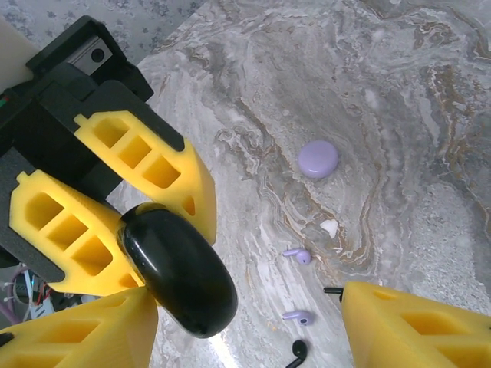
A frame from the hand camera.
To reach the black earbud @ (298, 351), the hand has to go right.
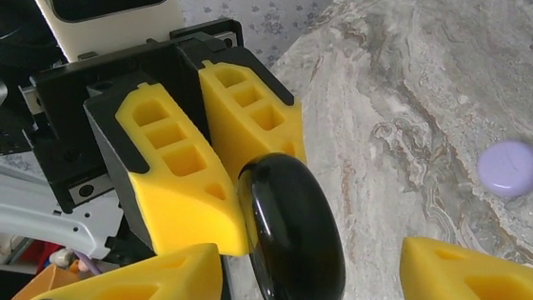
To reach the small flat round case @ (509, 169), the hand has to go right.
